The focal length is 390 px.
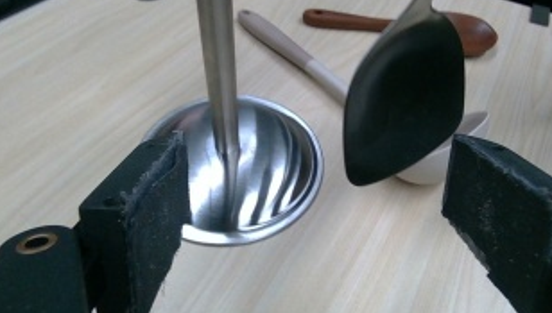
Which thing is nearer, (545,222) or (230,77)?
(545,222)

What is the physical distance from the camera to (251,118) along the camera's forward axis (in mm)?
334

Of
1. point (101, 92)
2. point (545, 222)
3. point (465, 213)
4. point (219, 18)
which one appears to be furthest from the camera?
point (101, 92)

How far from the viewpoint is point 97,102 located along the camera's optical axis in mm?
353

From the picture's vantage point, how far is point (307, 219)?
283 millimetres

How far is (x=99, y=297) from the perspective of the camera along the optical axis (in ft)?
0.234

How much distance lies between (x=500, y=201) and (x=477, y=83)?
353 millimetres

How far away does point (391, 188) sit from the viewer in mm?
301

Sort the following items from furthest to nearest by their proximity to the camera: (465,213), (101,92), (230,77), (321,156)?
1. (101,92)
2. (321,156)
3. (230,77)
4. (465,213)

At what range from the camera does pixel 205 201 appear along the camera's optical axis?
0.283 meters

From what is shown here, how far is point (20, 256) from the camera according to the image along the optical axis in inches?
2.43

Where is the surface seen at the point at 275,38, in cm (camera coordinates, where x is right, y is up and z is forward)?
(-0.1, 12.2, 39.6)

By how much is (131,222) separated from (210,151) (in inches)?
9.52

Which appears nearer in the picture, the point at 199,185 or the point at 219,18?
the point at 219,18

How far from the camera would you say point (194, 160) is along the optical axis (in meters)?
0.305

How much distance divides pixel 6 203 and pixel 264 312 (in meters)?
0.202

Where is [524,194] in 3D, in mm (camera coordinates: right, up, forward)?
(47, -7, 73)

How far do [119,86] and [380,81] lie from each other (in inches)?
11.23

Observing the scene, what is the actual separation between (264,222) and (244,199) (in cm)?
2.3

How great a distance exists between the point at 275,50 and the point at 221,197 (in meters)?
0.191

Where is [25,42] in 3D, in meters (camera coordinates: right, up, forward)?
(-0.265, 0.122, 0.408)

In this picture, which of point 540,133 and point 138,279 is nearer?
point 138,279

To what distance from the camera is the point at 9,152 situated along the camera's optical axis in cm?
31.4
